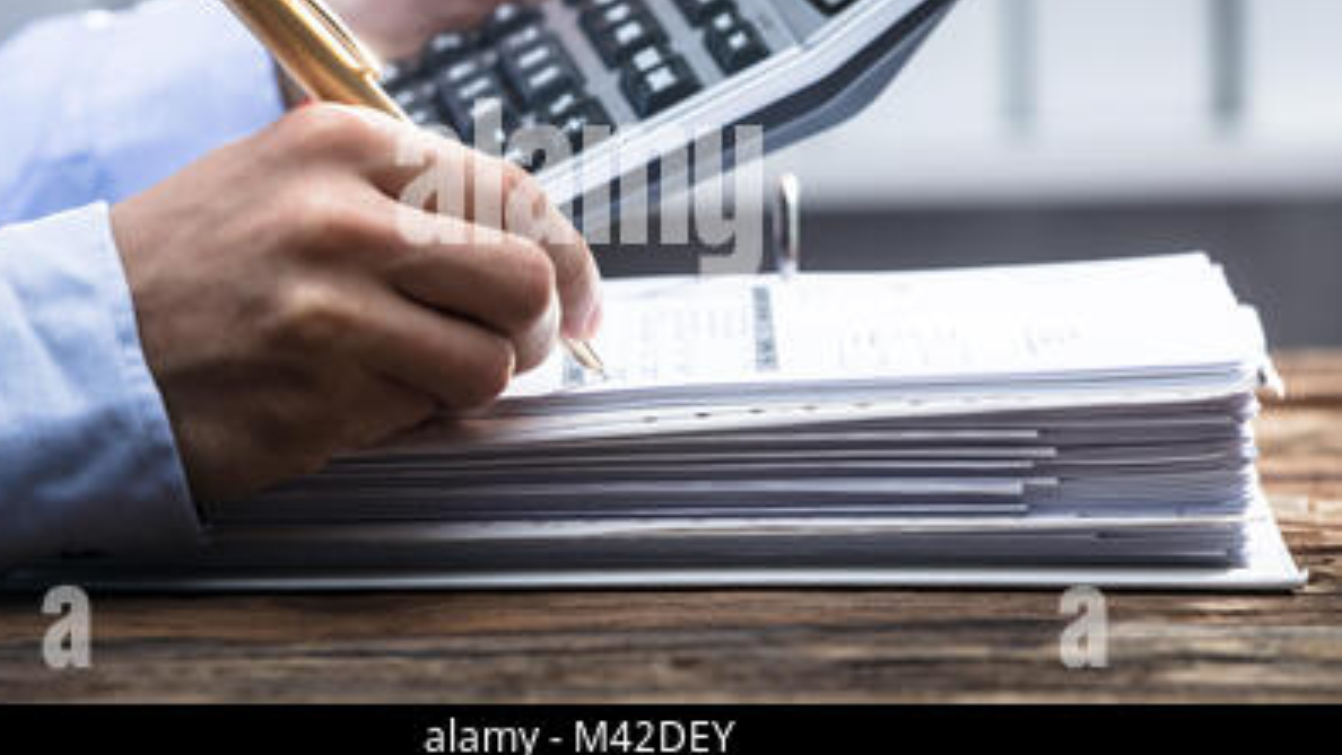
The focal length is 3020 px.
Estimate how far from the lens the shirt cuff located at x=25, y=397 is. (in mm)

628 mm.

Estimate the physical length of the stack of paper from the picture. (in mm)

247 mm.

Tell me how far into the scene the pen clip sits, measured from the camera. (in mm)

669 mm.

